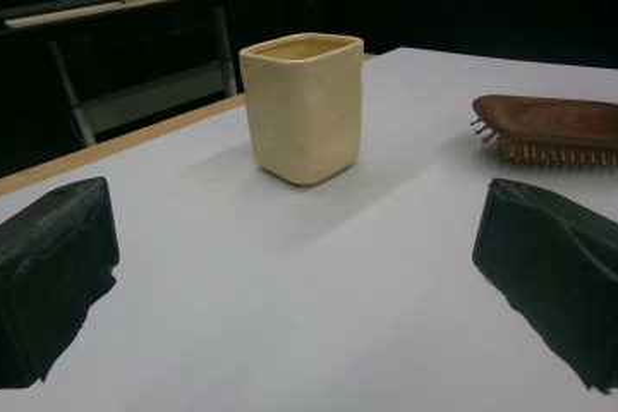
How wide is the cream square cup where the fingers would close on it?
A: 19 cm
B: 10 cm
B
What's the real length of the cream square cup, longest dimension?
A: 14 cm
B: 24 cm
A
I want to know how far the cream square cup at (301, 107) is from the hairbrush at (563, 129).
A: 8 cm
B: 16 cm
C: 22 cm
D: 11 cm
C
